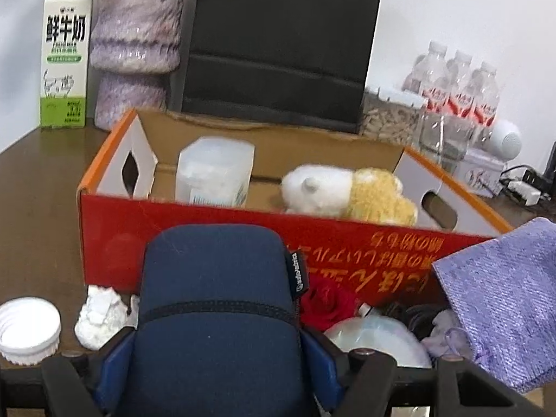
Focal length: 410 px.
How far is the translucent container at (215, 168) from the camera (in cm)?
29.2
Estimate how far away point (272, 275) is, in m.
0.160
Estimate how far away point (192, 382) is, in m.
0.119
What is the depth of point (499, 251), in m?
0.198
